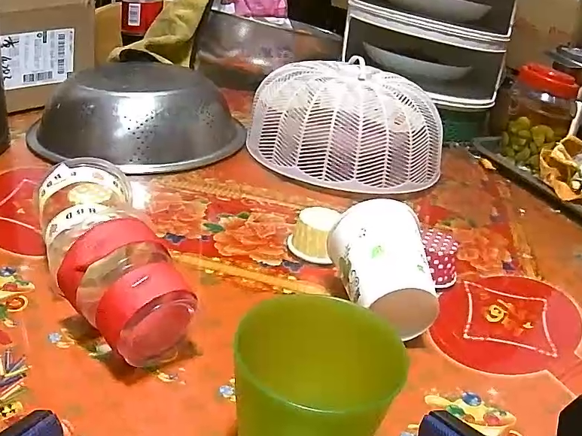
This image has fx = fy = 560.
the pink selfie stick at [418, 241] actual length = no pink selfie stick visible
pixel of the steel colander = [138, 116]
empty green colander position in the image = can't see any empty green colander
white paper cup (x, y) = [383, 263]
